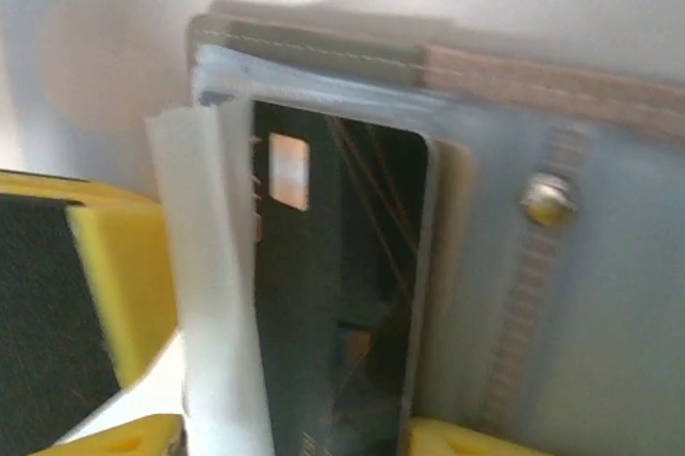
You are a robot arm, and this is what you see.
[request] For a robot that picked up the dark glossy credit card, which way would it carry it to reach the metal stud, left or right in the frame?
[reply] right
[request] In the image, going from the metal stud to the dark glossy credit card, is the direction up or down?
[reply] down
